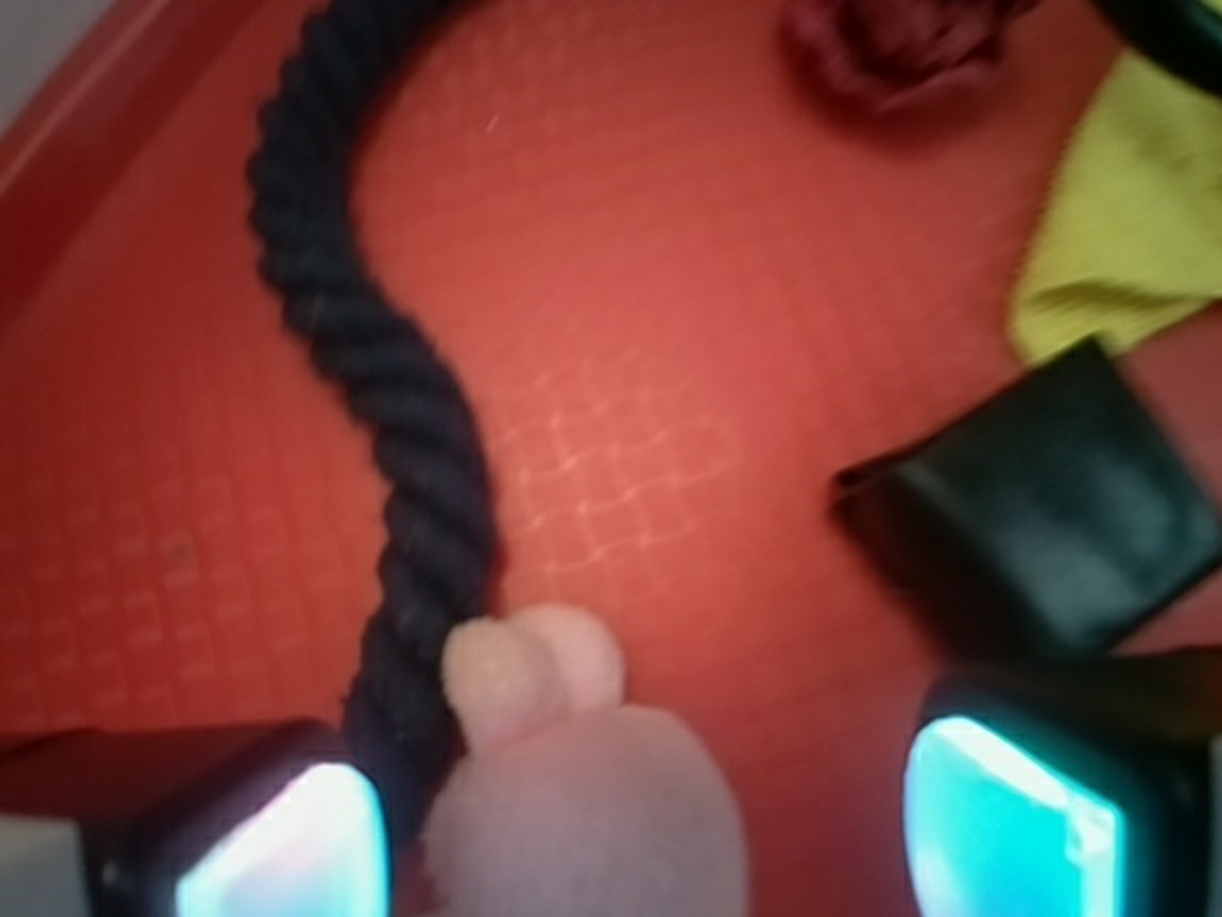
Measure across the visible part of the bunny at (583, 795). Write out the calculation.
True size ~ 3.8 cm
Edges: (440, 795), (732, 795)
Size in the image = 732 - 440 = 292 px
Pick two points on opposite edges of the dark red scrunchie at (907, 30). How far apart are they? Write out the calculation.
True size ~ 4.1 cm
Edges: (783, 39), (1005, 39)
Size in the image = 1005 - 783 = 222 px
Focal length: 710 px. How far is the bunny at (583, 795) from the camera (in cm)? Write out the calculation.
Distance = focal length * true size / size in the image = 710 * 3.8 / 292 = 9.2 cm
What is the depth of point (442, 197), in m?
0.13
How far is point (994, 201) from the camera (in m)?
0.13
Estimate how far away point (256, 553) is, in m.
0.11
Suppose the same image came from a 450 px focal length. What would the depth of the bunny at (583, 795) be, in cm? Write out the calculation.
Distance = focal length * true size / size in the image = 450 * 3.8 / 292 = 5.9 cm
